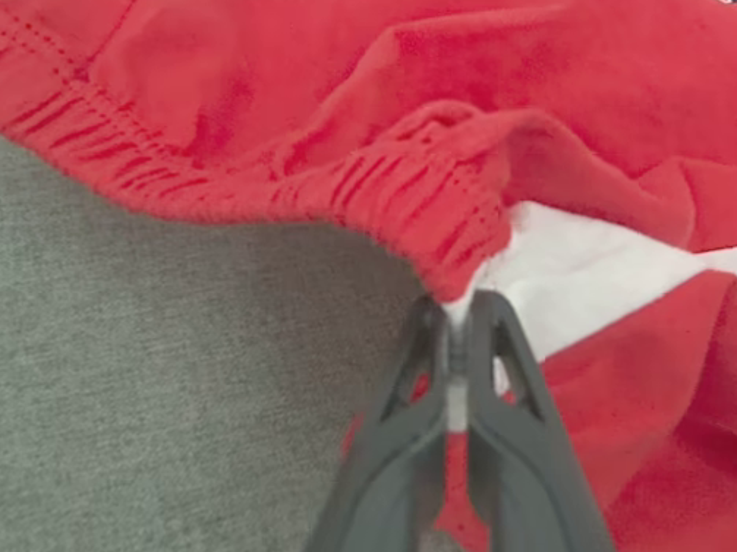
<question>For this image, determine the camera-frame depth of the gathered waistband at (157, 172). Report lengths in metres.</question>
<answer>0.135 metres</answer>
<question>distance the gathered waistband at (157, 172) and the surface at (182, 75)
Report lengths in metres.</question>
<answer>0.021 metres</answer>
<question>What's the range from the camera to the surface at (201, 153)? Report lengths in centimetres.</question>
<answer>14.1 centimetres</answer>
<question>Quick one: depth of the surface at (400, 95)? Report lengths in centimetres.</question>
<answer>15.2 centimetres</answer>
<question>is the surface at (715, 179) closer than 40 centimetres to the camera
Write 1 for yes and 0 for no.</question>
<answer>1</answer>
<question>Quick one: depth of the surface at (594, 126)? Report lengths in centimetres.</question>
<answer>17.2 centimetres</answer>
